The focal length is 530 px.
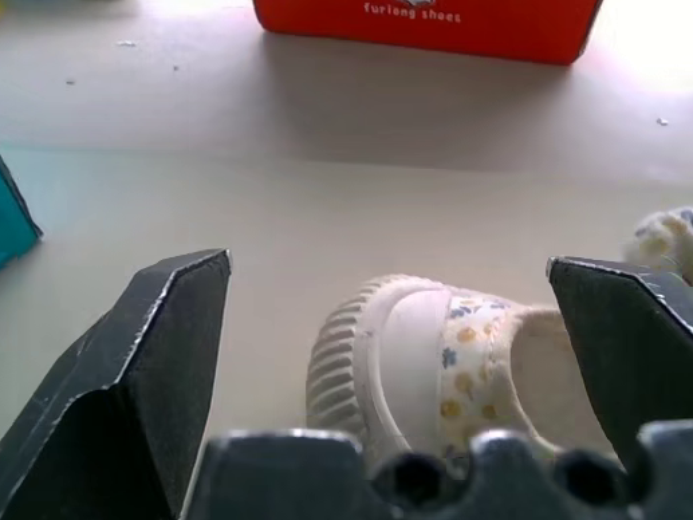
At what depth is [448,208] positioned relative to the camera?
246 mm

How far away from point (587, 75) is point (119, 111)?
11.55 inches

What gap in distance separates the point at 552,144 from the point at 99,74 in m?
0.272

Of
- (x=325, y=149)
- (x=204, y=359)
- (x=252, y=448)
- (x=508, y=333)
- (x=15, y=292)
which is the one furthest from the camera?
(x=325, y=149)

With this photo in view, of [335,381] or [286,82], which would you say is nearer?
[335,381]

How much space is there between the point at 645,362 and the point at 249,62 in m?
0.314

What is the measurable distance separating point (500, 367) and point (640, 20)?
1.289 feet

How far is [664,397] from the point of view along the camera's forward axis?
6.9 centimetres

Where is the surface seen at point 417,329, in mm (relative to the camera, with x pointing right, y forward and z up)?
(20, 152, -20)

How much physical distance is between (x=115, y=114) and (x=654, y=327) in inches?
11.46

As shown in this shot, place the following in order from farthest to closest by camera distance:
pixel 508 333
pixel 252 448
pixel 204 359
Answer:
pixel 508 333, pixel 204 359, pixel 252 448

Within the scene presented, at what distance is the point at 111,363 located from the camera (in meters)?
0.061

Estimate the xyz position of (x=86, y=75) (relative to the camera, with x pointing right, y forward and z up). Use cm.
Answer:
(-15.9, 31.8, 11.3)

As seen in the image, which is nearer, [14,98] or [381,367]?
[381,367]

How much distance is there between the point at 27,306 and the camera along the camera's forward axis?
0.196m

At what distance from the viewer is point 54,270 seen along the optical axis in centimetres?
20.7

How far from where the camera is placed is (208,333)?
0.088 m

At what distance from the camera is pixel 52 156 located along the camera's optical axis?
0.259 metres

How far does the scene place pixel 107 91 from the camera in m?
0.305

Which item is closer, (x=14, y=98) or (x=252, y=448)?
(x=252, y=448)

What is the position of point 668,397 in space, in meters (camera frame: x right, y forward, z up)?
(0.042, 0.068, -0.018)

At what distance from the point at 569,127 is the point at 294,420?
23.1 cm

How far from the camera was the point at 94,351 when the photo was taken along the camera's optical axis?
0.209 feet
